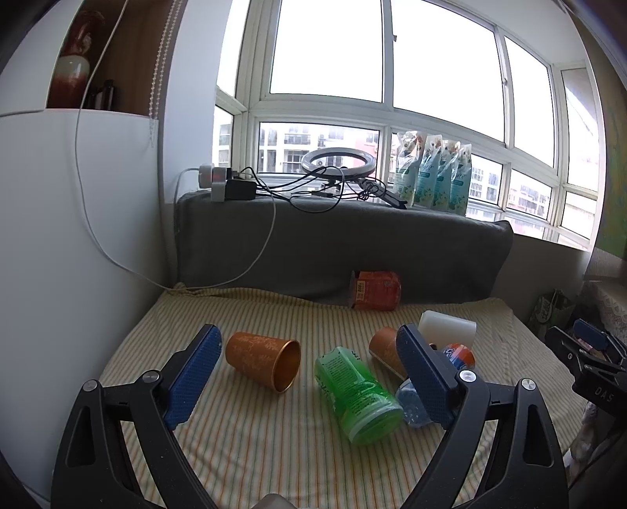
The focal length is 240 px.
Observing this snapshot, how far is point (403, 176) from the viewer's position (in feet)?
2.034

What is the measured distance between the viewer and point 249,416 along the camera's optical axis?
0.238 metres

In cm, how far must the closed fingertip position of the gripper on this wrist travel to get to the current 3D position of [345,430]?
15.8

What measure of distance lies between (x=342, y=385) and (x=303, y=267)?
0.289 meters

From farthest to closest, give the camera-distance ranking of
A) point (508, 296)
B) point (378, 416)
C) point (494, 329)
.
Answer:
1. point (508, 296)
2. point (494, 329)
3. point (378, 416)

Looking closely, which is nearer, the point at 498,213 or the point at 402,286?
the point at 402,286

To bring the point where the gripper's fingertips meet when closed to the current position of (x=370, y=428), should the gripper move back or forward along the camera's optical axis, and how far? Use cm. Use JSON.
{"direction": "forward", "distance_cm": 5.8}

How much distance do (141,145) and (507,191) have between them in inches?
71.29

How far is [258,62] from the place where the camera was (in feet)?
2.986

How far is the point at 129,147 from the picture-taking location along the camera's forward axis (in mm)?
324

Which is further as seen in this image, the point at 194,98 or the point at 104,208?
the point at 194,98

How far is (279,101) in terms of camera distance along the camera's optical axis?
1.015 meters

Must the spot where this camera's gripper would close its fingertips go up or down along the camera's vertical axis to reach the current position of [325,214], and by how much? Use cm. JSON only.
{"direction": "up", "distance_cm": 12.4}

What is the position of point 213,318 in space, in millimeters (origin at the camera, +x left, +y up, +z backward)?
(174, -106, -407)

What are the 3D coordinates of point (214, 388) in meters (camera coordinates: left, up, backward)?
(0.125, -0.170, -0.269)

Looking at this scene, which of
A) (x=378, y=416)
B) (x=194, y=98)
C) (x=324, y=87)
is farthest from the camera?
(x=324, y=87)

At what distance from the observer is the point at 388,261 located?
0.495 meters

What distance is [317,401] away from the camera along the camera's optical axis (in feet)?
0.883

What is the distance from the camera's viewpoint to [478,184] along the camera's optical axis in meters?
1.178

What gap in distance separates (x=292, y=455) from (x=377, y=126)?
131.1 cm

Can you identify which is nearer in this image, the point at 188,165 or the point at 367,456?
the point at 367,456

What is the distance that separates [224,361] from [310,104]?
3.840 feet

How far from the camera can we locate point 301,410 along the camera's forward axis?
256mm

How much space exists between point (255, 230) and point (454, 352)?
41.1cm

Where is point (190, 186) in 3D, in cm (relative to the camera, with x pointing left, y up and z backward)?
(29.7, 18.3, -53.0)

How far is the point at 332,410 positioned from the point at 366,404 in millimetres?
75

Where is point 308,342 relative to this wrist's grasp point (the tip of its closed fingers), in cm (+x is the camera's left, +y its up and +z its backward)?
(0.1, -9.9, -24.9)
